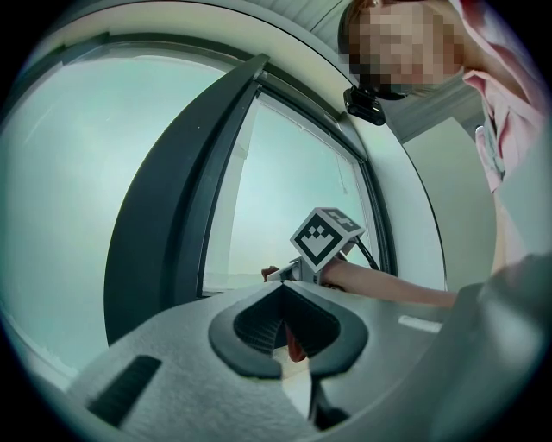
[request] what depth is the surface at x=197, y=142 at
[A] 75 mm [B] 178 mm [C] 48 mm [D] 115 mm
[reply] [B] 178 mm
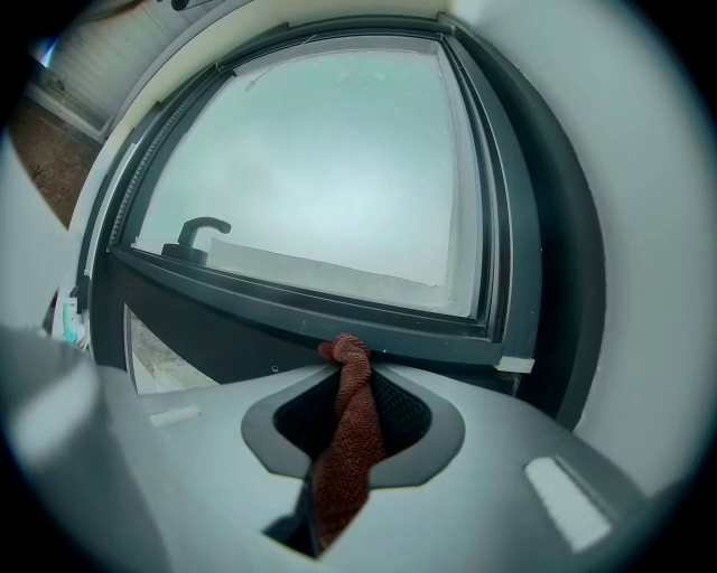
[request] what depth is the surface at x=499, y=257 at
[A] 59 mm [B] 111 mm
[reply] [B] 111 mm
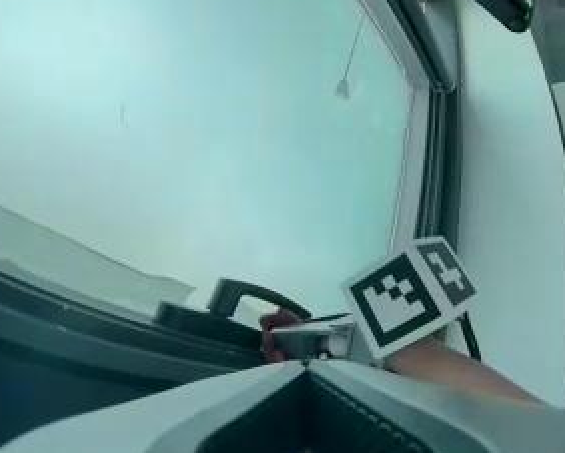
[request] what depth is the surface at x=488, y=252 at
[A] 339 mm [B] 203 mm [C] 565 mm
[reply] [C] 565 mm
